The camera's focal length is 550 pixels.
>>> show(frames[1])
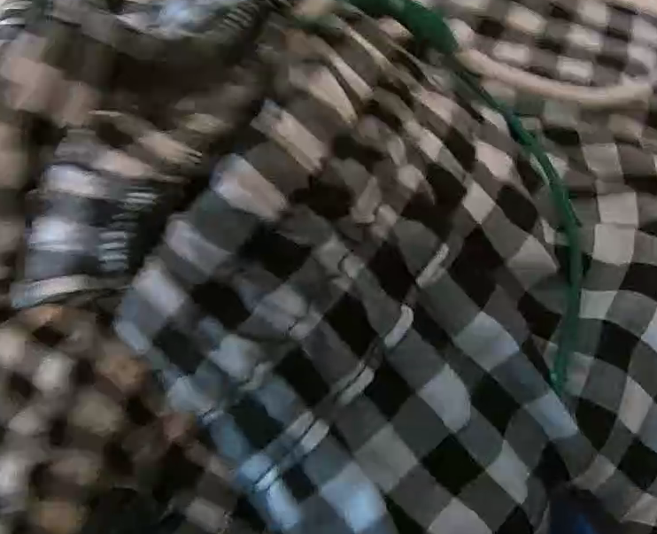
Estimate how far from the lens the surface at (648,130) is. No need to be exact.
6 in
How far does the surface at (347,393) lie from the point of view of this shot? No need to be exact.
4 in
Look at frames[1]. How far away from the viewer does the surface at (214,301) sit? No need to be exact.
4 in
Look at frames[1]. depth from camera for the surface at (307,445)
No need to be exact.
4 in
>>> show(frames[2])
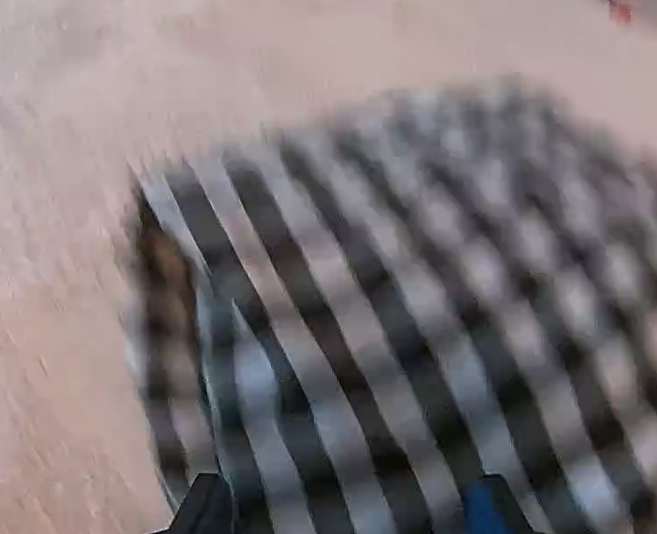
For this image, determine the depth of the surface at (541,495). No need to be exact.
5 in
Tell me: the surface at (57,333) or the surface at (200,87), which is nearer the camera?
the surface at (57,333)
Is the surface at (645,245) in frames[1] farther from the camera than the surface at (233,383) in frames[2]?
no
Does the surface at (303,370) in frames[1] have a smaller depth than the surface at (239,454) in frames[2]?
yes
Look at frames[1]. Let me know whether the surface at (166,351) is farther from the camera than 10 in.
no
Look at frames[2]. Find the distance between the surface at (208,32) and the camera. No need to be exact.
12 in
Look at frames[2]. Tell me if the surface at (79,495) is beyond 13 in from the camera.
no
